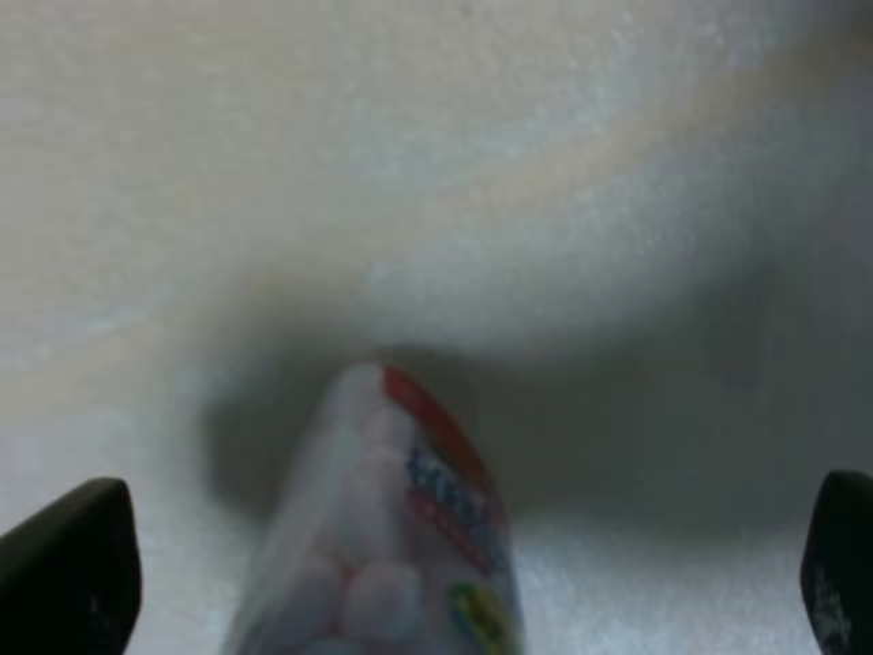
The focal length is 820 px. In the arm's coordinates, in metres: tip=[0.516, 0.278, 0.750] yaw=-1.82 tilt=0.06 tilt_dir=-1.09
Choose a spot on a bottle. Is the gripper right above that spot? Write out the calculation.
Bottle: pixel (388, 546)
Spot straight below the gripper: (466, 533)
Error right in the picture ≈ -0.012 m
Error up in the picture ≈ 0.007 m
Picture right, in the arm's axes = (cos(yaw), sin(yaw)) = (cos(-1.82), sin(-1.82)) = (-0.247, -0.969)
Picture up, in the arm's axes = (-sin(yaw), cos(yaw)) = (0.969, -0.247)
Move = error right × picture right + error up × picture up = -0.012 × (-0.247, -0.969) + 0.007 × (0.969, -0.247) = (0.010, 0.010) m
Goal = tip + move = (0.516, 0.278) + (0.010, 0.010) = (0.526, 0.288) m
Length of the move = √(0.010² + 0.010²) = 0.014 m
Lined up (within 0.02 m)? 0.014 < 0.02, so yes
